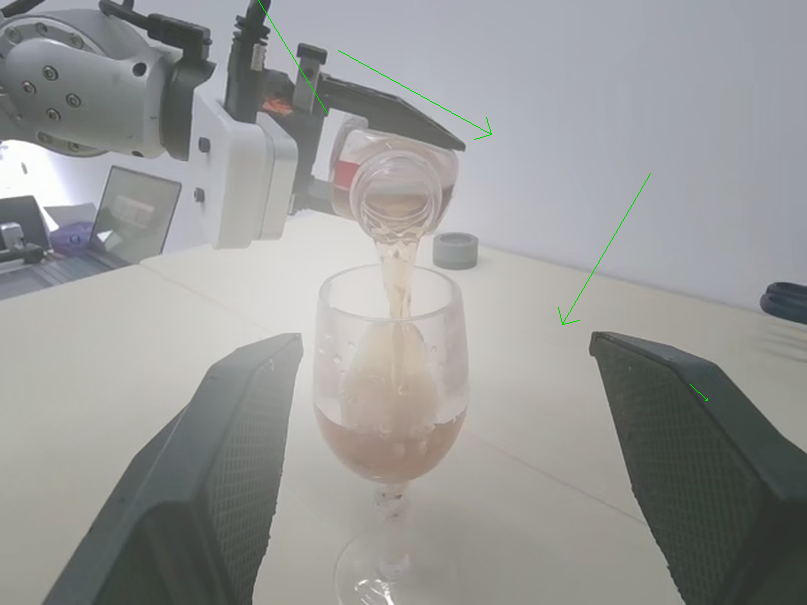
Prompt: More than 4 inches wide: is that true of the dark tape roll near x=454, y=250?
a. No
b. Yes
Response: a.

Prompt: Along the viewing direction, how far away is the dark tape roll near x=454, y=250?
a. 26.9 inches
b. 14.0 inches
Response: a.

